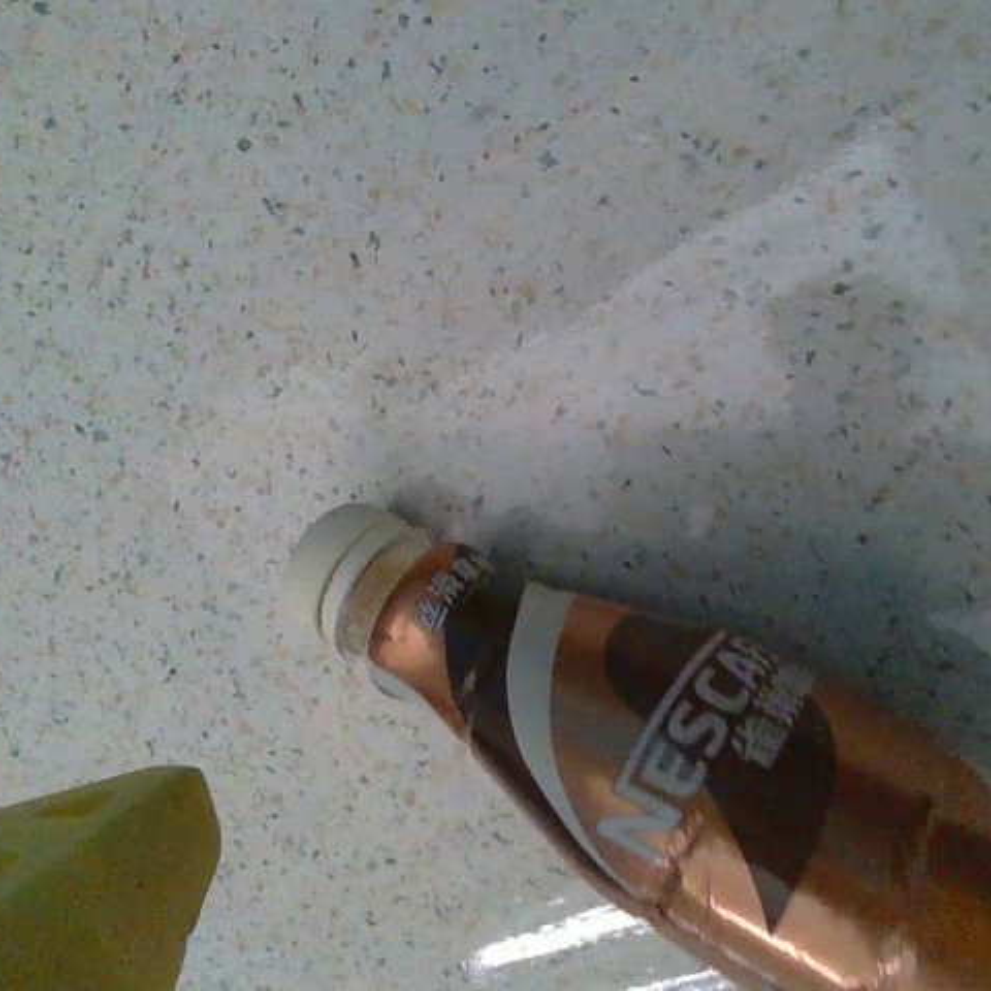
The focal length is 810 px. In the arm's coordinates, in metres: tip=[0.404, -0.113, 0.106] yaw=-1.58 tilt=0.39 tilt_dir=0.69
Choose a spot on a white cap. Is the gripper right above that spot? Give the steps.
White cap: at (337, 548)
Spot straight below the gripper: (689, 646)
Offset right in the image ≈ -0.078 m
Offset up in the image ≈ 0.012 m
Image right, in the arm's axes = (cos(yaw), sin(yaw)) = (cos(-1.58), sin(-1.58)) = (-0.009, -1.000)
Image up, in the arm's axes = (-sin(yaw), cos(yaw)) = (1.000, -0.009)
Move = offset right × image right + offset up × image up = -0.078 × (-0.009, -1.000) + 0.012 × (1.000, -0.009) = (0.013, 0.078) m
New position = tip + move = (0.404, -0.113) + (0.013, 0.078) = (0.417, -0.035) m
Length of the move = √(0.013² + 0.078²) = 0.079 m
Lined up (within 0.02 m)? 0.079 ≥ 0.02, so no
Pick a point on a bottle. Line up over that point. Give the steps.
Bottle: at (787, 826)
Spot straight below the gripper: (689, 646)
Offset right in the image ≈ 0.018 m
Offset up in the image ≈ -0.022 m
Image right, in the arm's axes = (cos(yaw), sin(yaw)) = (cos(-1.58), sin(-1.58)) = (-0.009, -1.000)
Image up, in the arm's axes = (-sin(yaw), cos(yaw)) = (1.000, -0.009)
Move = offset right × image right + offset up × image up = 0.018 × (-0.009, -1.000) + (-0.022) × (1.000, -0.009) = (-0.022, -0.018) m
New position = tip + move = (0.404, -0.113) + (-0.022, -0.018) = (0.382, -0.131) m
Length of the move = √((-0.022)² + (-0.018)²) = 0.028 m
Lined up before the move (within 0.02 m)? 0.028 ≥ 0.02, so no
